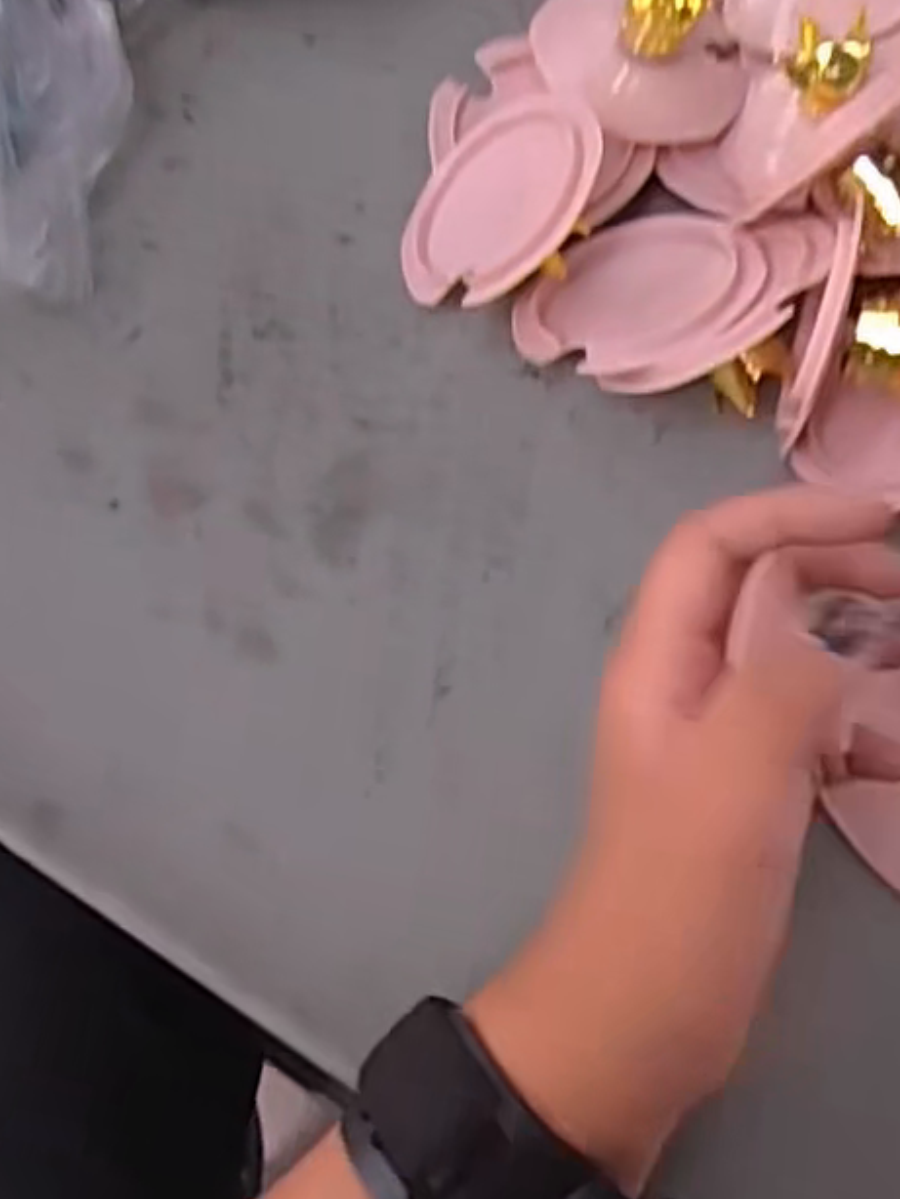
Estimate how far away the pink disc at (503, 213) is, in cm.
38.0
